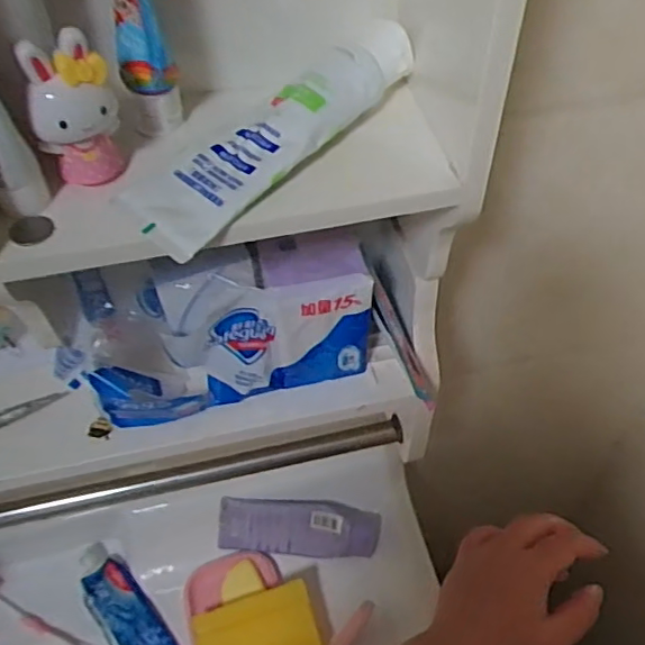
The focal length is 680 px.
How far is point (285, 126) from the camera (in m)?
0.314
